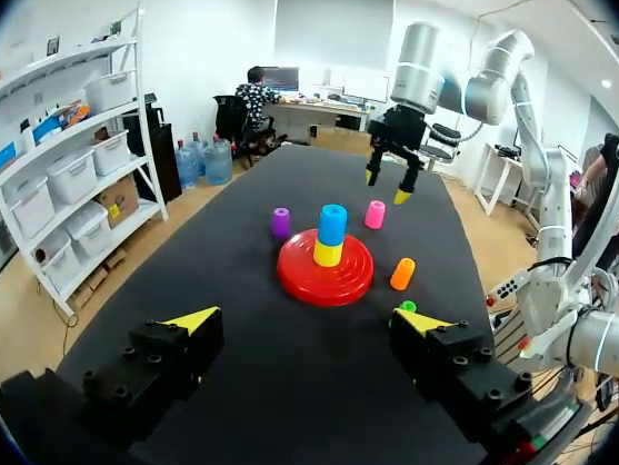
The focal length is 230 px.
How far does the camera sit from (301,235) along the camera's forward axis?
457 mm

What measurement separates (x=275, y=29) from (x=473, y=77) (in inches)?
133.18

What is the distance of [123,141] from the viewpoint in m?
1.066

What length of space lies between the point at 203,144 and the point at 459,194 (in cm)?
277.4

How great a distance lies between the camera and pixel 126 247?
4.171 ft

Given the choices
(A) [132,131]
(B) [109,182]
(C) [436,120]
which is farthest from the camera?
(C) [436,120]

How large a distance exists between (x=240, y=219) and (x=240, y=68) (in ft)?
9.087

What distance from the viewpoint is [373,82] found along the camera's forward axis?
224.1 centimetres

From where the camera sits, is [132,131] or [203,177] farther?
[203,177]

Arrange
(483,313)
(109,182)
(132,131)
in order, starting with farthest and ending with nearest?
(132,131) → (109,182) → (483,313)

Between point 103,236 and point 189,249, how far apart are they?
3.872ft

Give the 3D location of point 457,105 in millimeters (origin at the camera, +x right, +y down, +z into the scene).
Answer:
(307, -259, 359)

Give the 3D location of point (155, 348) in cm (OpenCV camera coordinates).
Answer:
(-6.0, 4.6, 6.8)

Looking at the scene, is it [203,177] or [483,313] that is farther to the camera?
[203,177]

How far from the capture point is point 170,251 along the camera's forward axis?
413mm

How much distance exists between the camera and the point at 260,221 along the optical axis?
522 millimetres

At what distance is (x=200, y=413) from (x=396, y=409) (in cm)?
24.4

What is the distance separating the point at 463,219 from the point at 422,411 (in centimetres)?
205.1

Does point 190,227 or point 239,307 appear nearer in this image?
point 239,307

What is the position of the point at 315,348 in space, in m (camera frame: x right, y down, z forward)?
(0.008, 0.161, 0.297)

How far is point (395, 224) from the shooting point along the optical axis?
55.7 cm

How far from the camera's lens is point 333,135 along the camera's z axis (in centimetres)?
154.1

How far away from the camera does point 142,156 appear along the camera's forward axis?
124.8 cm
